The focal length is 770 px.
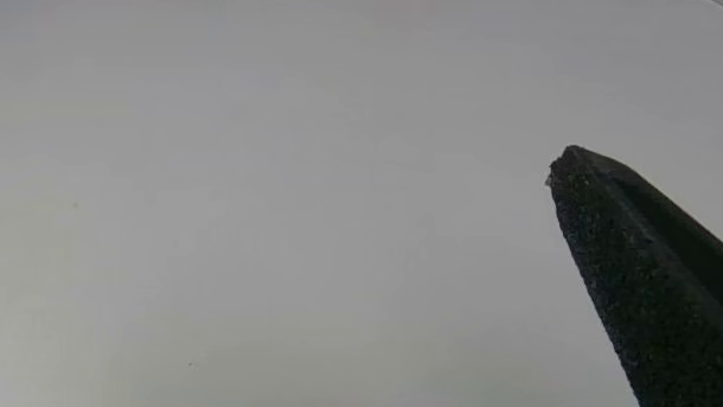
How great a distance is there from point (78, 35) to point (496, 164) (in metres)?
0.227

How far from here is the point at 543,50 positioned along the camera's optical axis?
0.427 metres

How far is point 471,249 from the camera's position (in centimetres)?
30.9

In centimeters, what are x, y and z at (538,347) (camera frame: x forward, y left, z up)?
(27.8, -5.8, -4.9)

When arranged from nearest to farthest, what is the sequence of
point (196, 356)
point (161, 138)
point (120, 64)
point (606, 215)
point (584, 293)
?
point (606, 215) < point (196, 356) < point (584, 293) < point (161, 138) < point (120, 64)

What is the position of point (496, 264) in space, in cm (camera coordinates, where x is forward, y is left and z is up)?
(30.4, -4.8, -2.3)

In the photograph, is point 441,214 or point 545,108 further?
point 545,108

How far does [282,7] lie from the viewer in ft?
1.436

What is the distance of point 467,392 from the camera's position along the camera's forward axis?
0.853ft

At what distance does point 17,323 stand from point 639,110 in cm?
29.7

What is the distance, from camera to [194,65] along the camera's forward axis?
1.262 ft

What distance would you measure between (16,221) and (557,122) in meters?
0.248

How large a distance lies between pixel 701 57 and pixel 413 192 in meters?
0.197

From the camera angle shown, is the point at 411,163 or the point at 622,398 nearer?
the point at 622,398

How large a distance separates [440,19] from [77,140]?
217 millimetres

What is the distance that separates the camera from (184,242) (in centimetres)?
29.2

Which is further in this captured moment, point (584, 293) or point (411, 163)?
point (411, 163)

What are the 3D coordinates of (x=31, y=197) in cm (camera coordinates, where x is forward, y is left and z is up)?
(30.1, 13.7, 0.2)

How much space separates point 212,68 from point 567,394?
226 millimetres

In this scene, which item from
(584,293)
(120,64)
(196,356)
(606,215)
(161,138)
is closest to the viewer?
(606,215)

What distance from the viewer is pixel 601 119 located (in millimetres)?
384

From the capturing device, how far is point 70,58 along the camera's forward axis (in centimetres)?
38.0

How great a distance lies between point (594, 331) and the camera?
286 millimetres
